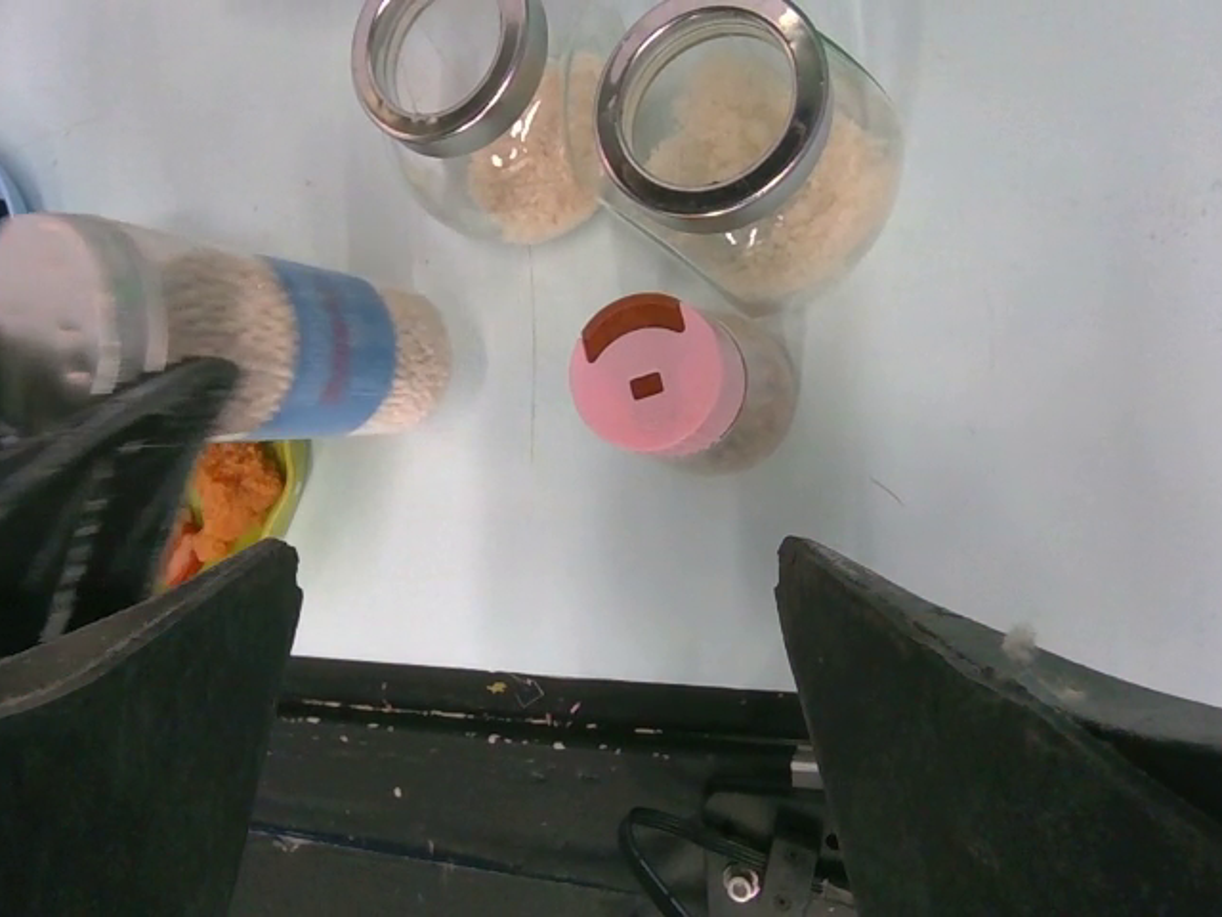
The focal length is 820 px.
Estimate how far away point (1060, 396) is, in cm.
28.8
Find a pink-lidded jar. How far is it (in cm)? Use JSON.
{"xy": [682, 373], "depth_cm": 23.5}
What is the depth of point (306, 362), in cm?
23.5
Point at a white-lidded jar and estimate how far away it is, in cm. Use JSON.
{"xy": [153, 297], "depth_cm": 19.0}
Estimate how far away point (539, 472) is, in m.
0.370
